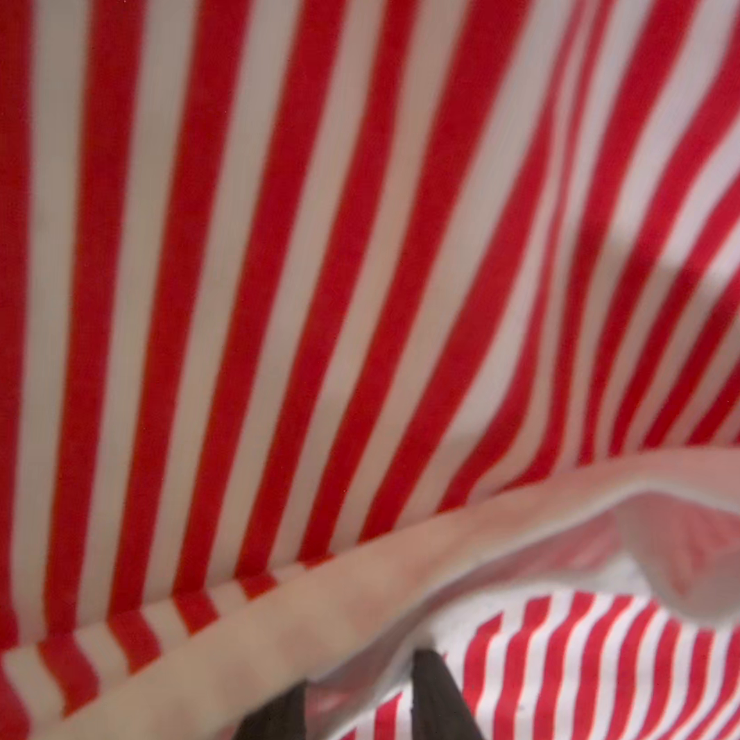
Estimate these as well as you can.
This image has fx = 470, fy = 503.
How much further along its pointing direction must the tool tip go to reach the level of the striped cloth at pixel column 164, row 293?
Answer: Only counting the approach direction, the striped cloth at pixel column 164, row 293 is forward of the fingertip plane by 10 mm.
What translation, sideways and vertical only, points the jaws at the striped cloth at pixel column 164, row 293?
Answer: The gripper is lined up with the striped cloth at pixel column 164, row 293 once it moves 29 mm to the left and 71 mm up.
